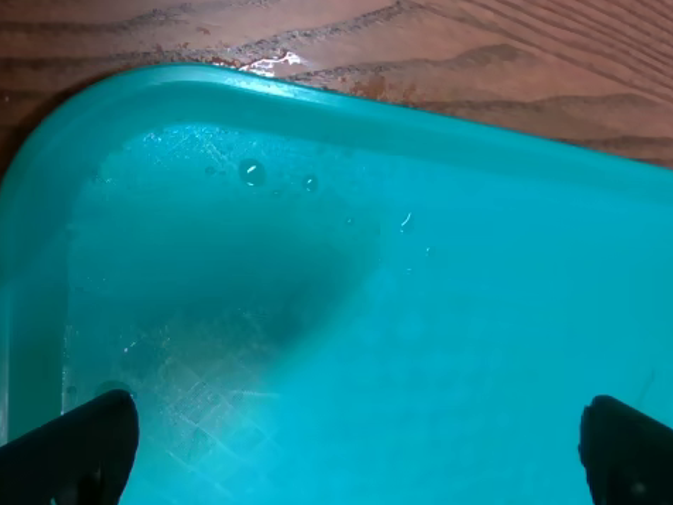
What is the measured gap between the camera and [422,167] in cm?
16.9

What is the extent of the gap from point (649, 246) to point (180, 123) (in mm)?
244

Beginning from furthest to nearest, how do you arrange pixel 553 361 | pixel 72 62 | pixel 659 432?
pixel 553 361 → pixel 72 62 → pixel 659 432

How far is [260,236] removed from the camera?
15.3 centimetres

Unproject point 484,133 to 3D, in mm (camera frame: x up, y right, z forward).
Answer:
(43, 54, 164)

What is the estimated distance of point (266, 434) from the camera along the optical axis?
0.576 feet

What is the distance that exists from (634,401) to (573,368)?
76 millimetres

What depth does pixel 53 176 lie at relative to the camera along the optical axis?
12.1 cm

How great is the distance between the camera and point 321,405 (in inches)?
7.16

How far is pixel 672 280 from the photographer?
10.22 inches

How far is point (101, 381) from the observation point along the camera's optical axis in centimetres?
14.6

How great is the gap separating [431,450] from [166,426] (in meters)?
0.123

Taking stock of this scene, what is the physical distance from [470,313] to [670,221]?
14.0 cm

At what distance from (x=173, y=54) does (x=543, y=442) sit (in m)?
0.260

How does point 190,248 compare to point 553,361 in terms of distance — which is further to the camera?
point 553,361

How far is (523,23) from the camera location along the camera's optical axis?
0.171 metres

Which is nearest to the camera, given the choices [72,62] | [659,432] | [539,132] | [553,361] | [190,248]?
[659,432]

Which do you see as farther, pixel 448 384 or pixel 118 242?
pixel 448 384

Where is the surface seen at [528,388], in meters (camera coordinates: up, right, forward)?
(-0.070, 0.099, 0.232)

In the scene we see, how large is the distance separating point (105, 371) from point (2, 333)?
0.032 metres

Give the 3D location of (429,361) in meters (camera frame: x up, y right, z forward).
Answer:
(-0.047, 0.041, 0.198)

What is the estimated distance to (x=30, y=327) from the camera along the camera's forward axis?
12.8cm
